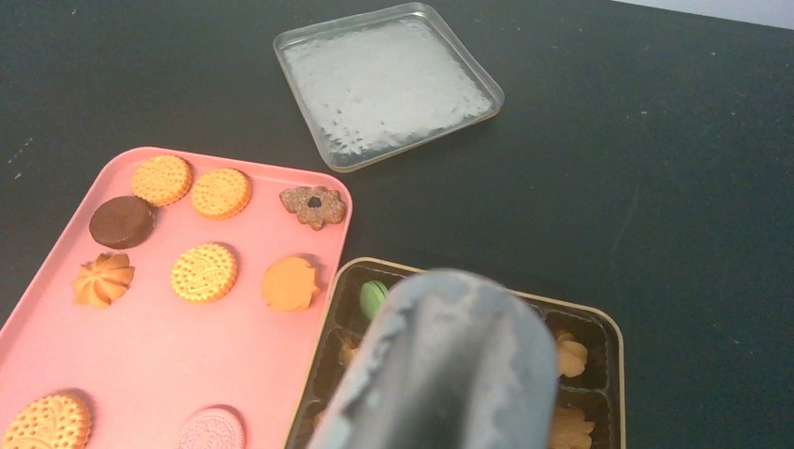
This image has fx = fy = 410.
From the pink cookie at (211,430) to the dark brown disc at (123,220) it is 17.6 centimeters.
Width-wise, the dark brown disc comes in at 4.7 centimeters.
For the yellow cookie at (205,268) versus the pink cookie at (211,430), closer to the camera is the pink cookie.
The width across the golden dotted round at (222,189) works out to 4.9 centimeters.
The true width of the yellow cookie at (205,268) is 4.8 centimeters.
